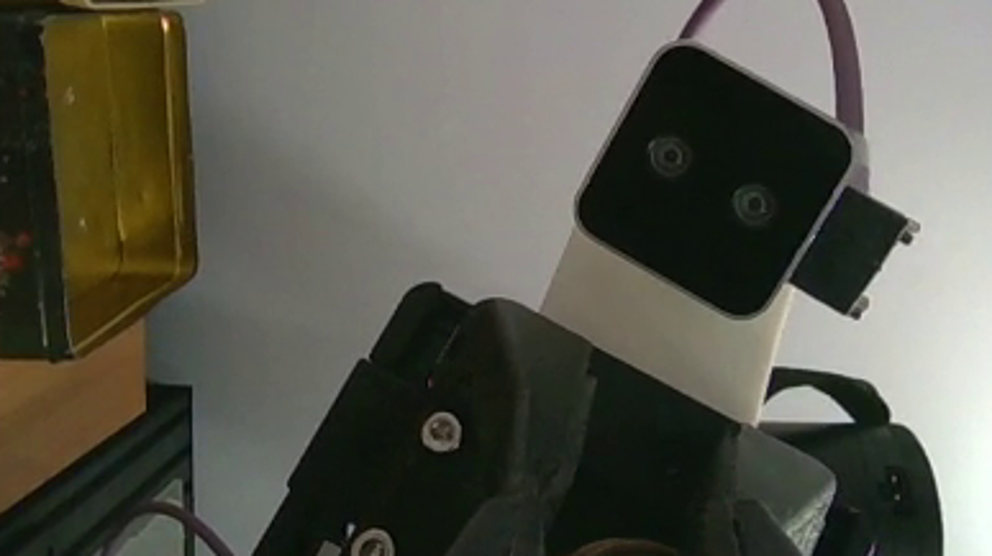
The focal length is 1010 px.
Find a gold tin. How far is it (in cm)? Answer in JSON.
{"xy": [57, 111], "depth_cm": 46.9}
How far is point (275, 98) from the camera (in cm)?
74.5
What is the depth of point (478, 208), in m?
0.760
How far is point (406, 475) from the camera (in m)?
0.168
